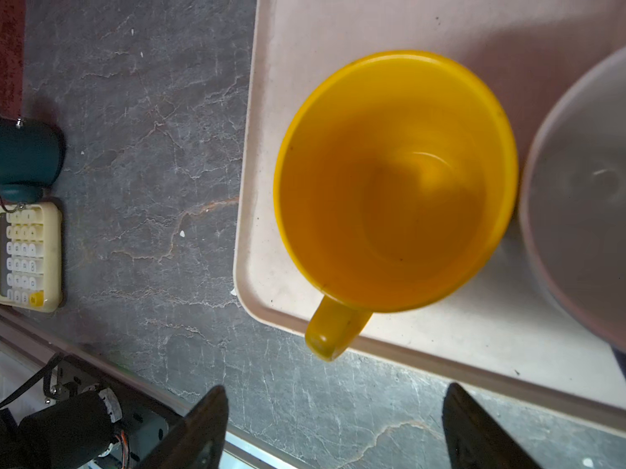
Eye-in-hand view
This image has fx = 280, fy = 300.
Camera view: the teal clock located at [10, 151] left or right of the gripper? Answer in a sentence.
Relative to the gripper, the teal clock located at [10, 151] is on the left.

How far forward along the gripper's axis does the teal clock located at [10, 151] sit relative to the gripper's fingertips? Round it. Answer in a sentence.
The gripper's remaining advance to be level with the teal clock located at [10, 151] is 25 cm.

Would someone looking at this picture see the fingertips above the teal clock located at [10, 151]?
No.

